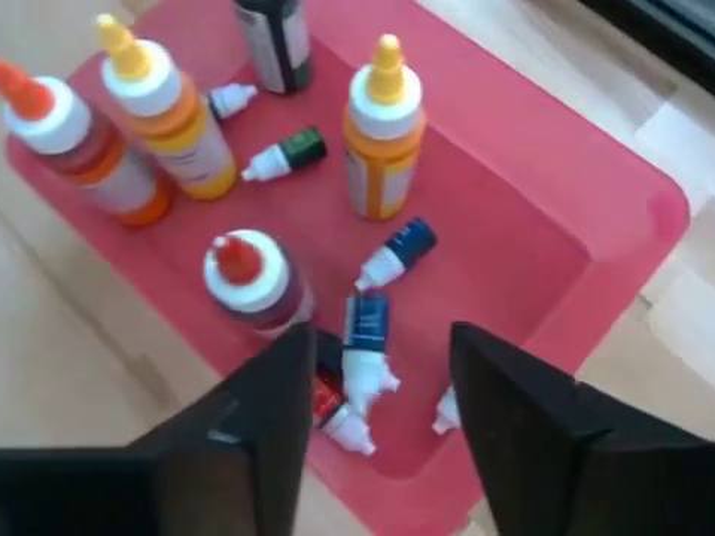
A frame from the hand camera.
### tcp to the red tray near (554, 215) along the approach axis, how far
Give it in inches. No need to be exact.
6

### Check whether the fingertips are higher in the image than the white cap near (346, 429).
yes

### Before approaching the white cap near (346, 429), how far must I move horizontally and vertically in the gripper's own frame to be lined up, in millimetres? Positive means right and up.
(-11, -96)

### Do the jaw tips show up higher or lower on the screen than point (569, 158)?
lower

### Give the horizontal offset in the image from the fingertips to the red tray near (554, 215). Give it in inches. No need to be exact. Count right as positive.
+4

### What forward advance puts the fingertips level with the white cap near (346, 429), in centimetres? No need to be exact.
9

